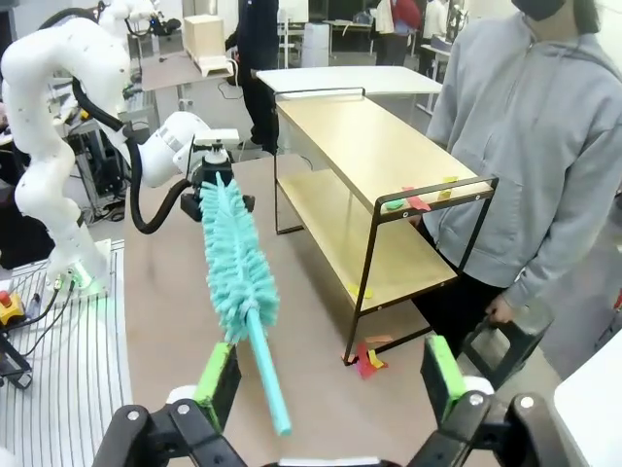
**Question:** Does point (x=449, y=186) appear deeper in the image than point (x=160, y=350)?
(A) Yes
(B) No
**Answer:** (B)

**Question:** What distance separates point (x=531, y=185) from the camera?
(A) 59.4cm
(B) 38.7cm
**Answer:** (A)

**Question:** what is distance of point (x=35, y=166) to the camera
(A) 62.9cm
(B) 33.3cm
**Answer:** (A)

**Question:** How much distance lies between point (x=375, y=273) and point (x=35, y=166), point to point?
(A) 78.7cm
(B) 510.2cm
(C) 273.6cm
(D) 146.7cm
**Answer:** (A)

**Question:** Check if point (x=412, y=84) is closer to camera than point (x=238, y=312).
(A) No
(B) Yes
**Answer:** (A)

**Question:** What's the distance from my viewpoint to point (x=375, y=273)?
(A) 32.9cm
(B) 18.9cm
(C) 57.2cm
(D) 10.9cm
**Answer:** (C)

